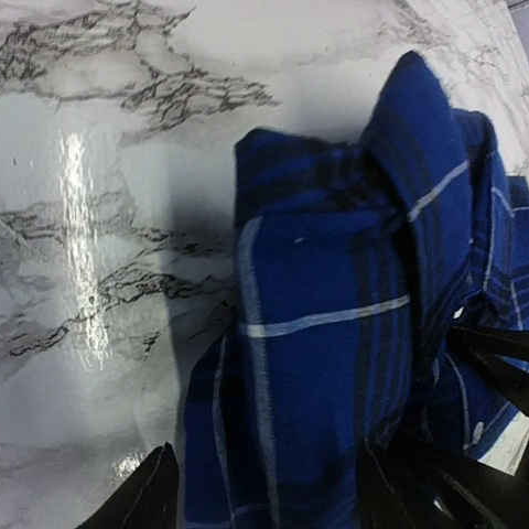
Input: Say whether the navy plaid shirt at (400, 228) is less than 4cm from the pincer tips. (Y/N)
Output: N.
